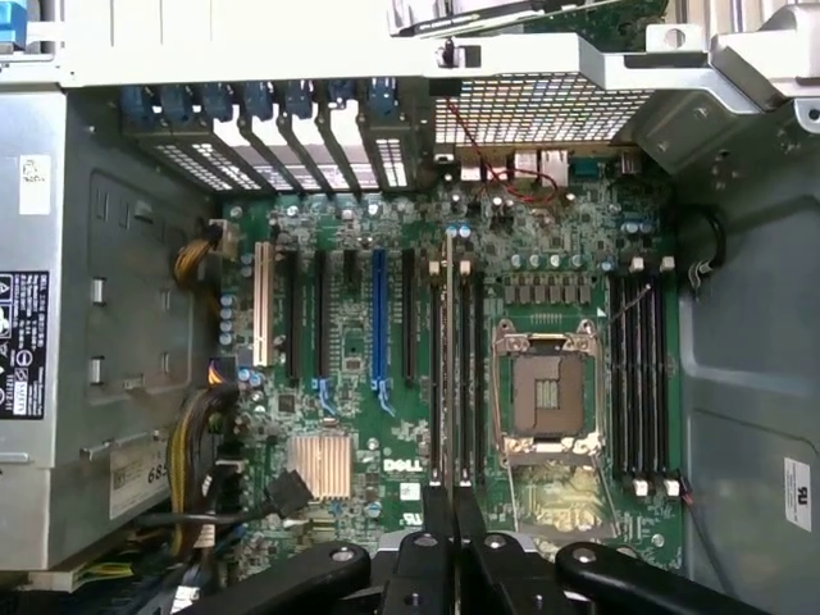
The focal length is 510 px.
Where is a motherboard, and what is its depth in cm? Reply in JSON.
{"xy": [474, 333], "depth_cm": 35.3}
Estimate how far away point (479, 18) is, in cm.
29.9
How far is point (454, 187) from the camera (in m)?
0.36
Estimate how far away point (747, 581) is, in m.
0.27
